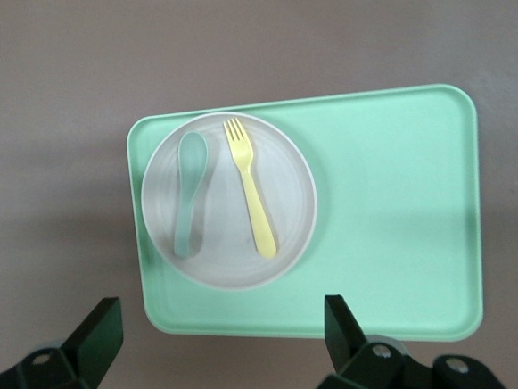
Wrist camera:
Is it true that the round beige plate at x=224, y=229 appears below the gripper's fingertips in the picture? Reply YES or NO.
NO
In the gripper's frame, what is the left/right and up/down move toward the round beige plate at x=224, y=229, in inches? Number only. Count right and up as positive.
(-0.5, -1.3)
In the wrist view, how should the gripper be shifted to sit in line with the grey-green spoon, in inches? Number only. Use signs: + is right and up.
(-2.0, 0.6)
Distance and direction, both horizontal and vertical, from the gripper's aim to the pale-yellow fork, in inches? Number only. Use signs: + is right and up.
(0.8, 0.6)
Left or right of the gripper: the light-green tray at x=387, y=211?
right
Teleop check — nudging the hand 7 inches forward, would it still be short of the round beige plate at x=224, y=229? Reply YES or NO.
YES
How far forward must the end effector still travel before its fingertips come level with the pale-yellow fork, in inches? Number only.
9.0
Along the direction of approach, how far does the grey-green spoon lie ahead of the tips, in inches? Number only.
9.1
